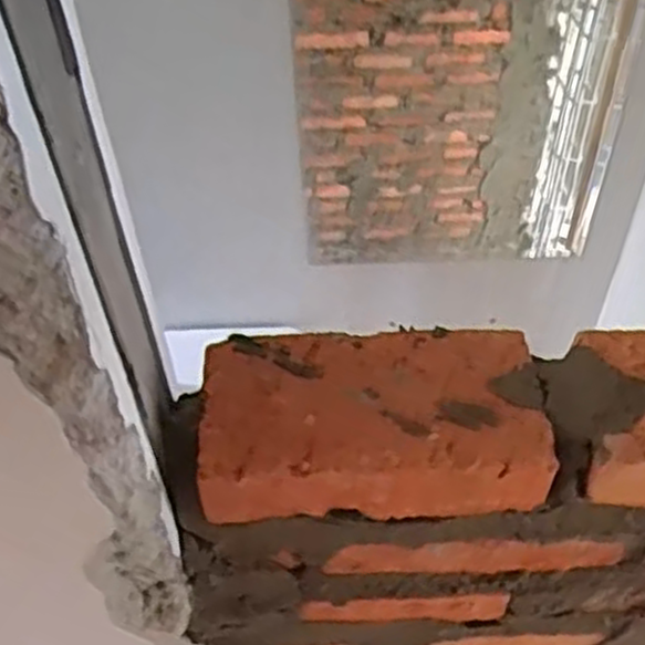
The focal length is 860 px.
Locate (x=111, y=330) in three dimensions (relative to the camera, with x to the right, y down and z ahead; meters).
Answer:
(-0.089, 0.004, 0.372)

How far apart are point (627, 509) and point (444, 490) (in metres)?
0.112

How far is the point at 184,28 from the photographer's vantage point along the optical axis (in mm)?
1564

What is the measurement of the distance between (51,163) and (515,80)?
2.625 m

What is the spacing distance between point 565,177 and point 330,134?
76.5cm

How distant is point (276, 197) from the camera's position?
184.2 cm

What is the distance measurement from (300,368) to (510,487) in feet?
0.446

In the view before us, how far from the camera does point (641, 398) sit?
47.0 centimetres

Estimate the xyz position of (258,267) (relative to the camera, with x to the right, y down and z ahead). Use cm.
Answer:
(-13.7, -11.5, 190.5)

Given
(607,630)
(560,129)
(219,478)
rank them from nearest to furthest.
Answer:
(219,478), (607,630), (560,129)

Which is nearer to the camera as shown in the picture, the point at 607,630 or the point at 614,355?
the point at 614,355

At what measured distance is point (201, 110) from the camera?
1686 mm

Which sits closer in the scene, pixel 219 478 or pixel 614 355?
pixel 219 478

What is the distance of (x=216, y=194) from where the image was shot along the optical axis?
179.4cm

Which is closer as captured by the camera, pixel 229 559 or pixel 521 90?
pixel 229 559

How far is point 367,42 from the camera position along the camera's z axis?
270.4 cm

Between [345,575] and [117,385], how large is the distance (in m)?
0.222

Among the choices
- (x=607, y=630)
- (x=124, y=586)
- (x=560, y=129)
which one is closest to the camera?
(x=124, y=586)

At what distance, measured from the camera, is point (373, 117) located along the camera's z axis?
284.8 cm

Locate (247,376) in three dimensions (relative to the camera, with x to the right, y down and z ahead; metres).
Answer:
(-0.042, 0.031, 0.484)

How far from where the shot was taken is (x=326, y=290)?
1972 mm

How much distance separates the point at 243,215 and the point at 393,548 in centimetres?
140.1

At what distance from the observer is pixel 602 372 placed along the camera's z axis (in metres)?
0.484
